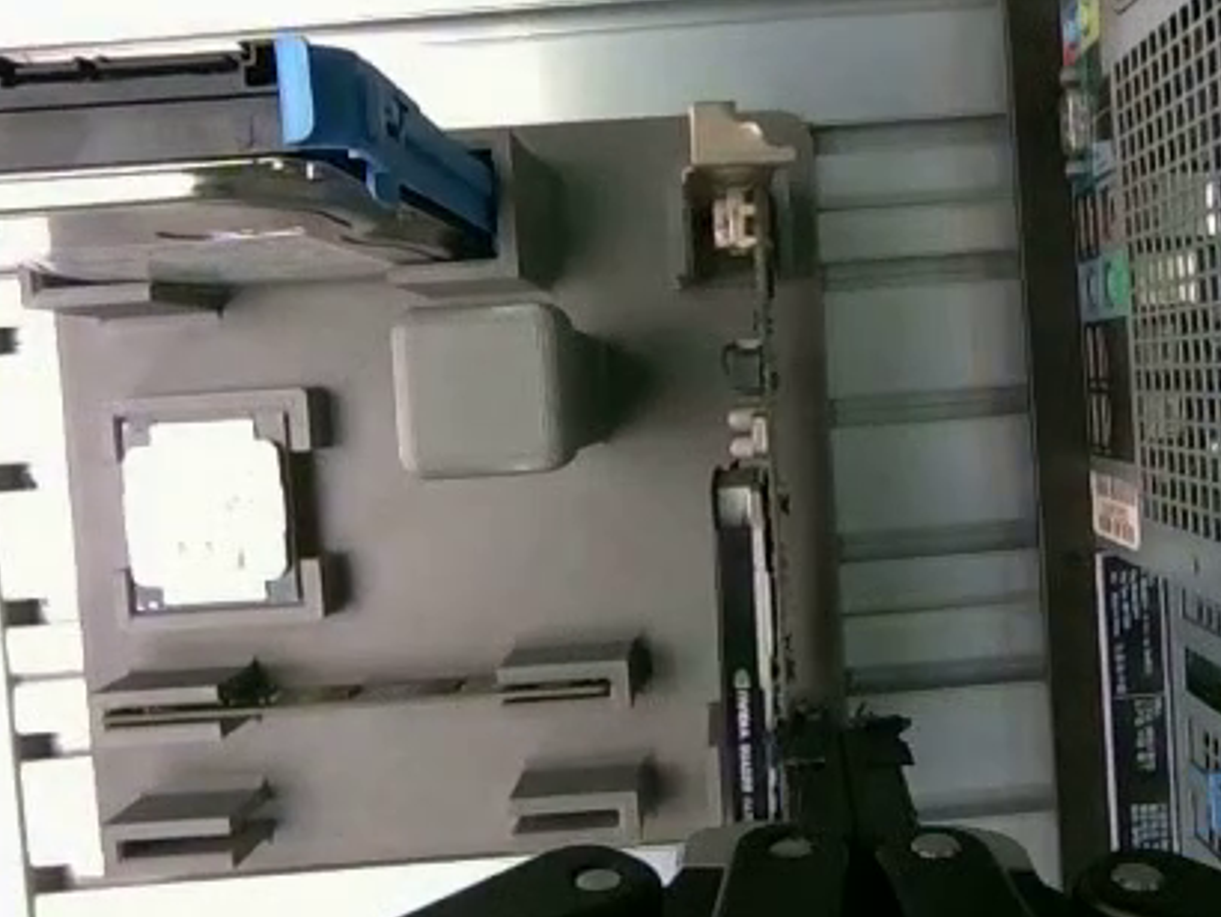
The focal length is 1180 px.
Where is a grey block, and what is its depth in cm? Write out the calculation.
Location: (495, 382)
Opposite edges: (495, 305), (503, 474)
Span in pixels = √((503 - 495)² + (474 - 305)²) = 169 px
Real span ≈ 2.8 cm
Distance = focal length × real span / span in pixels = 1180 × 2.8 / 169 = 19.6 cm
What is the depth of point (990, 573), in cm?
34.4
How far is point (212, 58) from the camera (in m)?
0.185
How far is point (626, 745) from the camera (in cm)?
33.7
